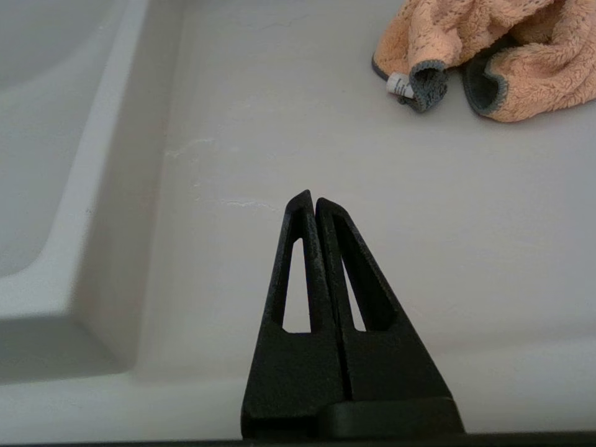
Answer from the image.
Q1. Determine the distance from point (492, 121) to point (241, 80). (in cm) Number only.
A1. 18.3

Q2. How much extra depth does point (241, 80) have over point (263, 178) in cm? Number only.
A2. 5.9

Q3. farther from camera: point (432, 125) or point (204, 365)?
A3. point (432, 125)

Q4. Point (492, 121) or point (256, 284), farther from camera?
A4. point (492, 121)

Q5. Report the depth value at point (441, 171). (in cm) Number only.
A5. 24.8

Q6. Give me the direct distance from point (441, 171) to point (256, 284). (in cm) Number only.
A6. 13.3

